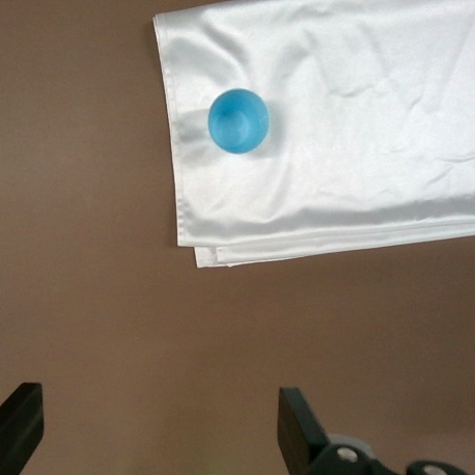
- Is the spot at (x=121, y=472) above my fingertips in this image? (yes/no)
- No.
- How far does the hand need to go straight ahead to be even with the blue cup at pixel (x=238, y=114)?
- That'd be 34.1 cm.
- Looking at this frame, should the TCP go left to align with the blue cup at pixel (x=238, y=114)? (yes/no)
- no
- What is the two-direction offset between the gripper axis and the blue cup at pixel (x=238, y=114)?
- Move the gripper 7.2 cm to the right and 20.1 cm up.
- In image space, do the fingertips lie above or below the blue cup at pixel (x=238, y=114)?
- In the image, the fingertips are below the blue cup at pixel (x=238, y=114).
